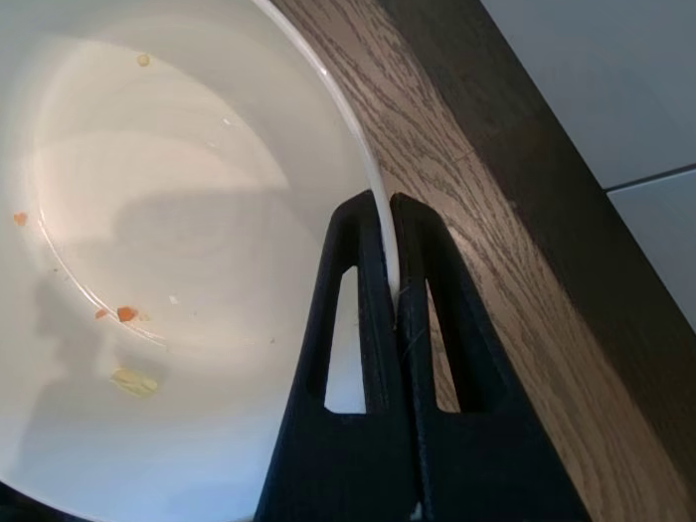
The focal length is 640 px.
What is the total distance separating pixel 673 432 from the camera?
68.6cm

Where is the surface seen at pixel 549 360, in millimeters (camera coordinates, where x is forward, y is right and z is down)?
(677, 209, 103)

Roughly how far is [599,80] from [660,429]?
1.322 feet

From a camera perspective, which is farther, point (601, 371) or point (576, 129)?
point (601, 371)

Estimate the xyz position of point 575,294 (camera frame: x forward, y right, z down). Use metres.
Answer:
(0.679, 0.237, 0.035)

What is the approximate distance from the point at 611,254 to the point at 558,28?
0.952 ft

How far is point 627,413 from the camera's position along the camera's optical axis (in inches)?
26.84

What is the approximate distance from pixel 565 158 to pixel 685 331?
0.222 m

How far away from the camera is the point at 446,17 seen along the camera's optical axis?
26.70 inches

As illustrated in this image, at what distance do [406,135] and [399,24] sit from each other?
121mm

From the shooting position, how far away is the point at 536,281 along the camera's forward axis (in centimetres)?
67.7

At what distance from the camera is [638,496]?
0.687 meters

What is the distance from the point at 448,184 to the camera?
2.212ft

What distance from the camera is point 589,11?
432 mm

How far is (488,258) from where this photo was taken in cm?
67.4

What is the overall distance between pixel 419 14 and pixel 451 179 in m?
0.181

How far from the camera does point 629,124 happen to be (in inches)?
18.42

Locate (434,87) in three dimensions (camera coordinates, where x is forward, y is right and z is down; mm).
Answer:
(676, 90, -184)

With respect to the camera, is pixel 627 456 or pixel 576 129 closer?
pixel 576 129

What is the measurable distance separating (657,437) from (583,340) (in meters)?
0.129
